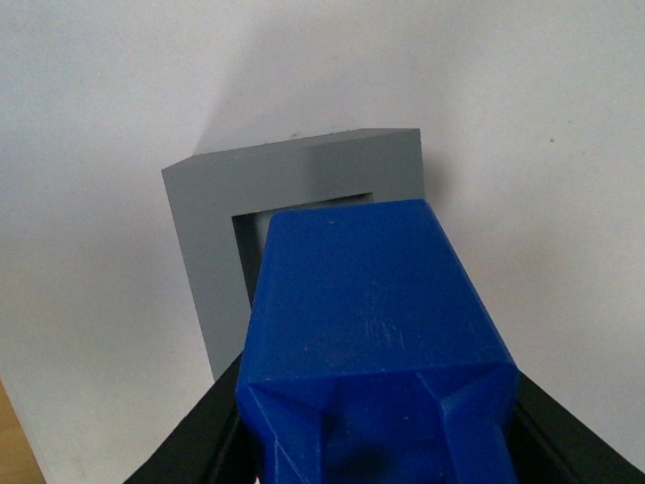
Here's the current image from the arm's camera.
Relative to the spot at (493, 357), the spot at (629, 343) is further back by 23.3 cm.
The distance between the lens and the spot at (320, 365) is 7.2 cm.
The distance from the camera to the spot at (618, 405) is 31.3 cm.
